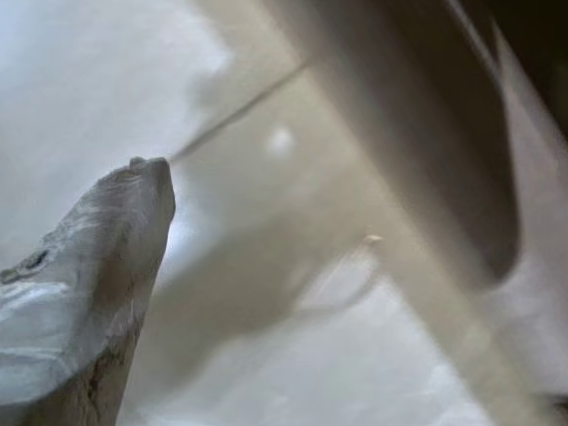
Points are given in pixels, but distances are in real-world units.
Operator: How far is it from the spot at pixel [375, 320] over to the spot at pixel [523, 227]? Tell me briefly.
Robot: About 14.1 cm, straight-line.
Operator: I want to know how far the spot at pixel [375, 320] is from the camera. Answer in a sentence.
Robot: The depth is 52.0 cm.
Operator: The spot at pixel [349, 35] is how far from the camera? Tell me briefly.
Robot: Around 48.6 cm.
